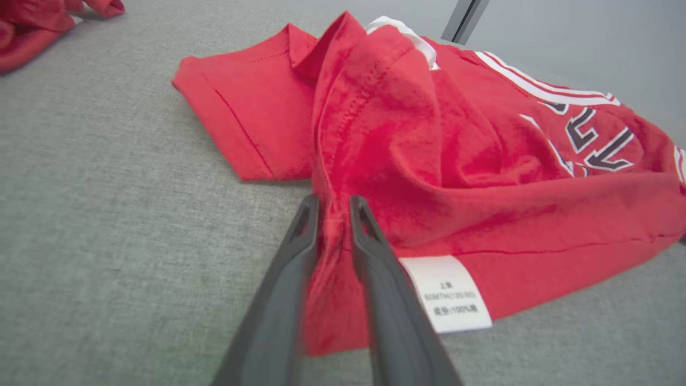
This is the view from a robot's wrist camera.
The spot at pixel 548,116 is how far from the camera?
Maybe 16.9 centimeters.
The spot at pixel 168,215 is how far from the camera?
Maybe 10.6 centimeters.
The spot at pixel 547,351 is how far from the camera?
Maybe 10.6 centimeters.
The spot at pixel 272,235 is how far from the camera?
Maybe 11.0 centimeters.
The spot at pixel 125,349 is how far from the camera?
Maybe 7.9 centimeters.
